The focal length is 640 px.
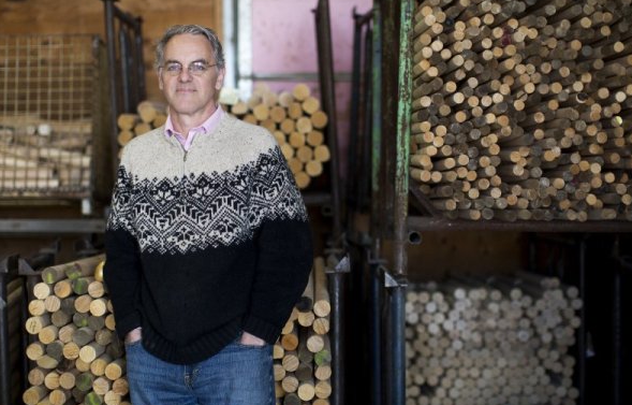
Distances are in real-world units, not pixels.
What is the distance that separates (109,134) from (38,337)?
202cm

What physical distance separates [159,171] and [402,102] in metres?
1.23

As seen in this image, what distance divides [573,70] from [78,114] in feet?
10.7

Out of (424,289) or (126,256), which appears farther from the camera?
(424,289)

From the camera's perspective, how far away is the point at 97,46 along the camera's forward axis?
162 inches

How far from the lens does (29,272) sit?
278cm

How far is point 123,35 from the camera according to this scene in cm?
422

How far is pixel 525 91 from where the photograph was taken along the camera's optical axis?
121 inches

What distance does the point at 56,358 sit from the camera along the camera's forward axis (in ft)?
8.97

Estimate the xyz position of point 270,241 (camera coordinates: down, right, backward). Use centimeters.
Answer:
(14, -16, -231)

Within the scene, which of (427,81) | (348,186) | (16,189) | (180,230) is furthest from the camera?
(348,186)

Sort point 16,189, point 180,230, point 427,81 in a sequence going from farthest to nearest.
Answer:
point 16,189
point 427,81
point 180,230

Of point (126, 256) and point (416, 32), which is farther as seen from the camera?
point (416, 32)

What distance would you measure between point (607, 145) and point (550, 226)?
0.50 m

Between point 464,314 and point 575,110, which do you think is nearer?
point 575,110

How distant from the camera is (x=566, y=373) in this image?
4068 millimetres

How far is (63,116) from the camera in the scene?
4.63m

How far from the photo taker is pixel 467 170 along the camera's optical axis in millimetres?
3057

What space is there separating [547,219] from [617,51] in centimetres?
87

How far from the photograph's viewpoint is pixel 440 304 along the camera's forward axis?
396cm

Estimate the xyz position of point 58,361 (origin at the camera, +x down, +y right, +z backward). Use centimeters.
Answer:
(69, -113, -276)

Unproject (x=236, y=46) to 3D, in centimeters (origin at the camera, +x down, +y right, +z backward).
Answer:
(-117, -60, -477)

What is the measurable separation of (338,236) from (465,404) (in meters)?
1.30
